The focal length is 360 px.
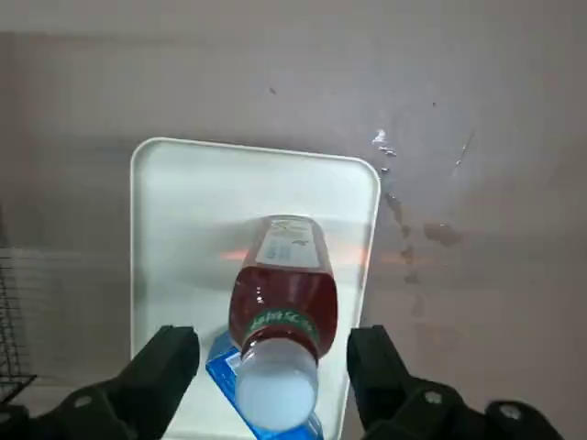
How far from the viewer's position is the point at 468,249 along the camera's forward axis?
0.40 m

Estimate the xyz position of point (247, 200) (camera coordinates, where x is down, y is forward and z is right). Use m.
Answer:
(-0.026, 0.390, -0.054)

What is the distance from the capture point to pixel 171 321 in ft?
1.39

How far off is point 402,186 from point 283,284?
0.22m

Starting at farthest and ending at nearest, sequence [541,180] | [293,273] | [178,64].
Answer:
[541,180]
[178,64]
[293,273]

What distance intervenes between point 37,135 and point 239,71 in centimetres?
22.7

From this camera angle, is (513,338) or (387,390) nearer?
(387,390)

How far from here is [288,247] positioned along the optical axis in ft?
0.93

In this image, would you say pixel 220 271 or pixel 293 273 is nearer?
pixel 293 273

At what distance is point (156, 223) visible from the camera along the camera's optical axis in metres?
0.40

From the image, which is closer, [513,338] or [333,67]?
[333,67]

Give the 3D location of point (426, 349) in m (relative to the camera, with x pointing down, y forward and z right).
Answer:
(0.155, 0.433, 0.159)

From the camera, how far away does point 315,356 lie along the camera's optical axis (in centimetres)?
18.1

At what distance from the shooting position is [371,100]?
0.37 meters

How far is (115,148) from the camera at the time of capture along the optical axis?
0.38 meters

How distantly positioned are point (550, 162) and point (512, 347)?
0.23m

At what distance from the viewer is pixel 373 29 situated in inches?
13.89

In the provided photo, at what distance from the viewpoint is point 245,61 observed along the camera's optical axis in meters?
0.36

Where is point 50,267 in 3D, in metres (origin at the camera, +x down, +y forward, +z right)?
(0.051, 0.408, -0.285)

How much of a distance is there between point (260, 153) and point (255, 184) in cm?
3.4

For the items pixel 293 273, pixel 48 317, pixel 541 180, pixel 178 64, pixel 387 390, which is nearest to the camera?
pixel 387 390

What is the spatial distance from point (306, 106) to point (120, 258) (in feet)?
0.89

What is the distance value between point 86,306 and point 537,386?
0.57 m
